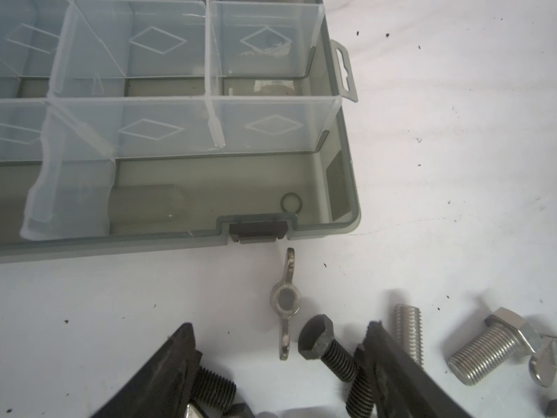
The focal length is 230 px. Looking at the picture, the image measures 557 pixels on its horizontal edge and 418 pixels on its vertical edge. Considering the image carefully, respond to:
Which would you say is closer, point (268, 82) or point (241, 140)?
point (241, 140)

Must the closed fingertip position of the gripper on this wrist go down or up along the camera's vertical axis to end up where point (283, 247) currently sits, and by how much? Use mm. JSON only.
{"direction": "up", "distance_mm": 24}

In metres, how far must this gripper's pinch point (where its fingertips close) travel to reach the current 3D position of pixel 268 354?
0.06

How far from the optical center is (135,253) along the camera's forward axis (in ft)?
0.50

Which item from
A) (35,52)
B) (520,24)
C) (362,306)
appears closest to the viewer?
(362,306)

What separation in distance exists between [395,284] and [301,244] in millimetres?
69

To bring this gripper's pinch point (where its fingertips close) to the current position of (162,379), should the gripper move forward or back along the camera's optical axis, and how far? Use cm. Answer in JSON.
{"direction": "back", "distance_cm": 2.5}

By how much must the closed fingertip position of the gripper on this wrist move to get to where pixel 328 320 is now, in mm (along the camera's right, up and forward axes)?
(29, -13, 45)

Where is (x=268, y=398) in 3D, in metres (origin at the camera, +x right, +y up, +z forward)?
(-0.006, -0.102, 0.138)

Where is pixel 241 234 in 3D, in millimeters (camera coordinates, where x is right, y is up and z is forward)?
(-17, -11, 107)

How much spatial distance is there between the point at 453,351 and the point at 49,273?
0.26 m

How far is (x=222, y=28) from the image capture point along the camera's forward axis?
0.15 metres

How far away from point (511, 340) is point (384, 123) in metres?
0.16

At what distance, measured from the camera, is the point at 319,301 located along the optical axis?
6.06 inches

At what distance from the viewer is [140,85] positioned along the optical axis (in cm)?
18.0

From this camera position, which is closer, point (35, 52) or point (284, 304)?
point (284, 304)

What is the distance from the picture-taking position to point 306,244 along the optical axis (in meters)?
0.16

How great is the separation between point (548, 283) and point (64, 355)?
0.32m

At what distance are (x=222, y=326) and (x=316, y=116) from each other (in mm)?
131

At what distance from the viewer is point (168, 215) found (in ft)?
0.52

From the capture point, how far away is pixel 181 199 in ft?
0.53

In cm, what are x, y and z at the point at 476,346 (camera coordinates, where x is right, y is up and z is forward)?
(12.0, -7.8, 14.2)

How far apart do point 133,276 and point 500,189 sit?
0.28 metres

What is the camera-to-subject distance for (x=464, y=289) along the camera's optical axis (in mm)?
164

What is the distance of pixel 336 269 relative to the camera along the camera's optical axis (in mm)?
160

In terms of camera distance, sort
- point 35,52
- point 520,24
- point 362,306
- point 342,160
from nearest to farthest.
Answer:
point 342,160
point 362,306
point 35,52
point 520,24

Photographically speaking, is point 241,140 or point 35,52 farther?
point 35,52
